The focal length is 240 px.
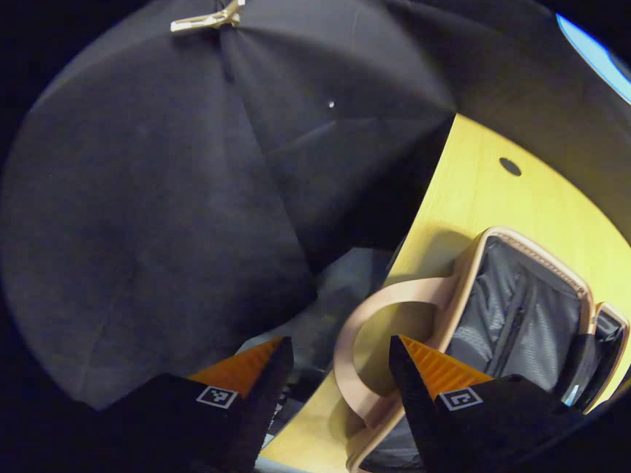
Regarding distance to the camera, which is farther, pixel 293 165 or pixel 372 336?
pixel 293 165

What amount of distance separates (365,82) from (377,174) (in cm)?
24.6

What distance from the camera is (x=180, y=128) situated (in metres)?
0.226

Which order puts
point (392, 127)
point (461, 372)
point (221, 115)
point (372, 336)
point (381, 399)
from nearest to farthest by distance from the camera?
point (461, 372)
point (381, 399)
point (372, 336)
point (221, 115)
point (392, 127)

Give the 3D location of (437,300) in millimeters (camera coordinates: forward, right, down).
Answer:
(186, 108, 67)

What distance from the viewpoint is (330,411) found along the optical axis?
6.22 inches

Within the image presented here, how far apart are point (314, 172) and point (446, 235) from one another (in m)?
0.271

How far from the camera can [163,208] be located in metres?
0.264

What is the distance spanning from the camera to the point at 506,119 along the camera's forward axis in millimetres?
320

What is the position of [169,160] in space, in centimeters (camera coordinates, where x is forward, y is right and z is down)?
(24.0, -18.6, -10.5)

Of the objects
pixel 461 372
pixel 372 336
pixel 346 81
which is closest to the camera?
pixel 461 372

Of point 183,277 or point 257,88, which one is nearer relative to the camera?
point 257,88

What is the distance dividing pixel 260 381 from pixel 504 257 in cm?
22.8

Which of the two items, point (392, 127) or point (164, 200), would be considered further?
point (392, 127)

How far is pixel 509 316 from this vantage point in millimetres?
155

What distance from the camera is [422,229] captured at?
0.262 meters

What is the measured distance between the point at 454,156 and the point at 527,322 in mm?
320

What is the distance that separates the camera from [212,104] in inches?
9.24

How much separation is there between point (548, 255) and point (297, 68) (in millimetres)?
426

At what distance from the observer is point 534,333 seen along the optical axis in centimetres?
14.0

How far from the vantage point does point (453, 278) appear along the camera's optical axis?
0.628ft

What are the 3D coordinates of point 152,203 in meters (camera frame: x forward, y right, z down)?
(0.250, -0.214, -0.047)

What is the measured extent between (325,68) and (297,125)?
120mm
